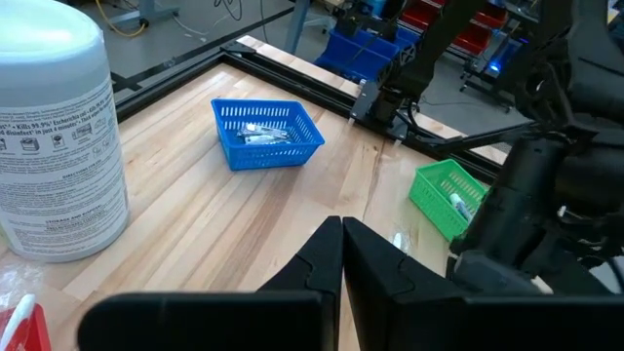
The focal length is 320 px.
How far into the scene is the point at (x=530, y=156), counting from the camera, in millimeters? 268 mm
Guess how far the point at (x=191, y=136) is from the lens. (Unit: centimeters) 49.0 cm
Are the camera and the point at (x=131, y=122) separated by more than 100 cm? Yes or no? no
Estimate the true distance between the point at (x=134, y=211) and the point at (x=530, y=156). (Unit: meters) 0.415 m
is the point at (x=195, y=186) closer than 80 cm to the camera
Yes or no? yes
